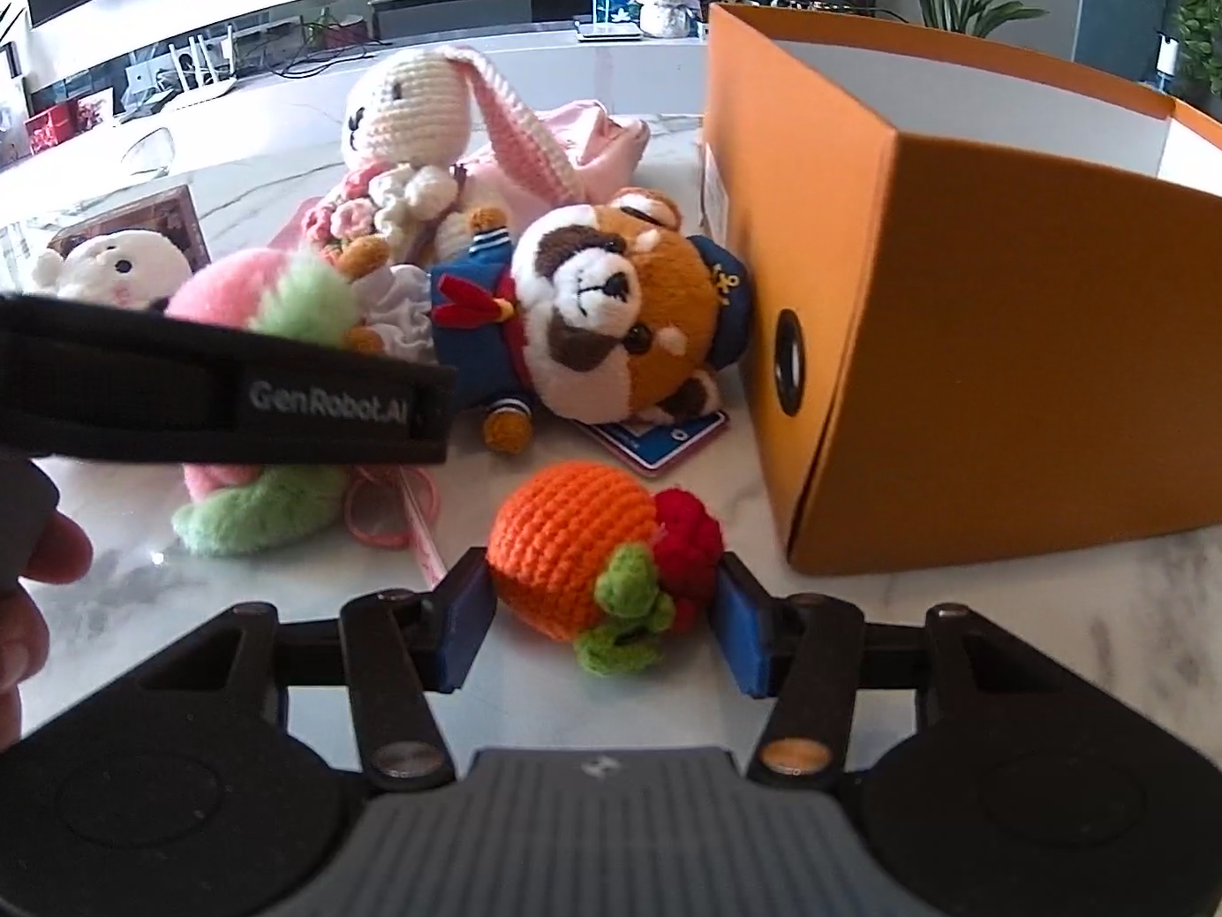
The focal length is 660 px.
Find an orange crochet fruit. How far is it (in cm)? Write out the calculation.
Pixel: (559, 531)
Endpoints: (519, 617), (610, 467)
Span in pixels = √((610 - 519)² + (617 - 467)²) = 175 px
Actual span ≈ 3.5 cm
Depth = focal length · actual span / span in pixels = 660 · 3.5 / 175 = 13.2 cm
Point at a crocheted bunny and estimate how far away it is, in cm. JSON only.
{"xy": [406, 188], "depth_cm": 21.9}
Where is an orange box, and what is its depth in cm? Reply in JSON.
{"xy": [1039, 295], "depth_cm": 11.2}
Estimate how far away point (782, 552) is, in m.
0.180
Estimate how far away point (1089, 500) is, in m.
0.154
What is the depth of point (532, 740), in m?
0.141
